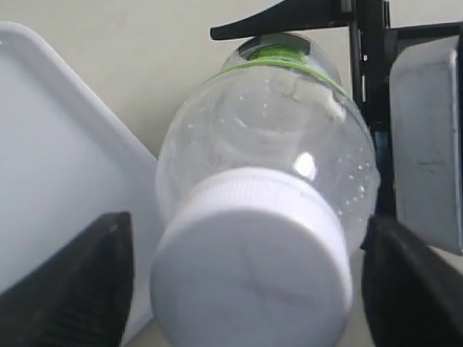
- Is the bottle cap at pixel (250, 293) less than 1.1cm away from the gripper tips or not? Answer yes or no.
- no
